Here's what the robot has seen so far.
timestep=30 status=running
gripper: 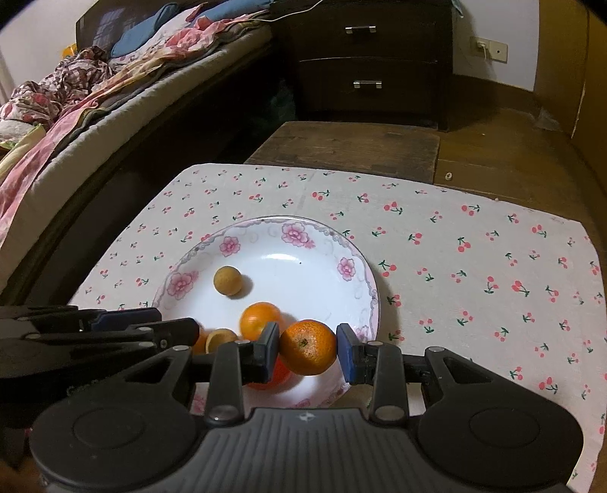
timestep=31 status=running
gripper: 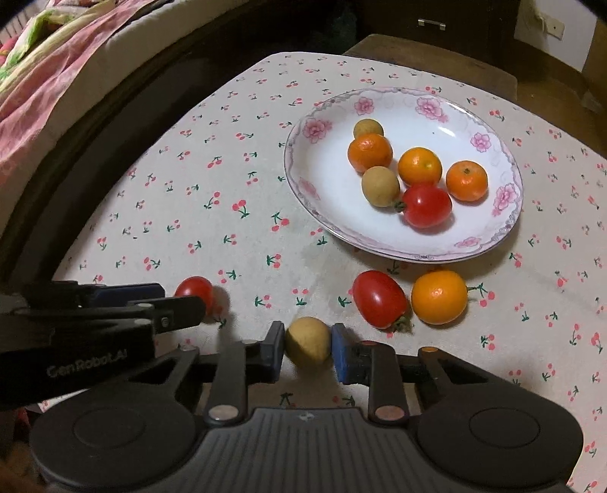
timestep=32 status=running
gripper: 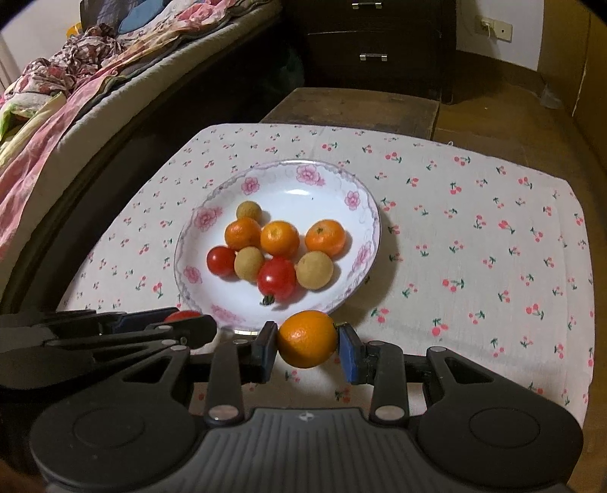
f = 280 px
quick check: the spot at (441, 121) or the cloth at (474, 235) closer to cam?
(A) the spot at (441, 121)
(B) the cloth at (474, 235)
(B)
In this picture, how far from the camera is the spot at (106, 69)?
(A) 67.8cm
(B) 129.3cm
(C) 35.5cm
(C)
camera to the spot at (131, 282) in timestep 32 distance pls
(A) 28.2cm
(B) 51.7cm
(A)
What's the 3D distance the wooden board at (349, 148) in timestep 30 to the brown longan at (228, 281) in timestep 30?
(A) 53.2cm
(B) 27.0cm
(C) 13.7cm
(B)
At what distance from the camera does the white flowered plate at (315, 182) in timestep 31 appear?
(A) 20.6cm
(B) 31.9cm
(A)
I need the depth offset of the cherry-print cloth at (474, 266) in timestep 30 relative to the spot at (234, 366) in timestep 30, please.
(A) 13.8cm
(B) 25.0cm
(A)
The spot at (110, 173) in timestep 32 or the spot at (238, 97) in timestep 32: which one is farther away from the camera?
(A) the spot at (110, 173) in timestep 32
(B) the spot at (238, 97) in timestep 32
(B)
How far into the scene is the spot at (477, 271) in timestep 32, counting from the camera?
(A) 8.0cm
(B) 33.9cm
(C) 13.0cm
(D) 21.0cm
(D)
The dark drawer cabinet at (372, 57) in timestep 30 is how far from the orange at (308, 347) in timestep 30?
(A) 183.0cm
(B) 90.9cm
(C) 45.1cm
(B)
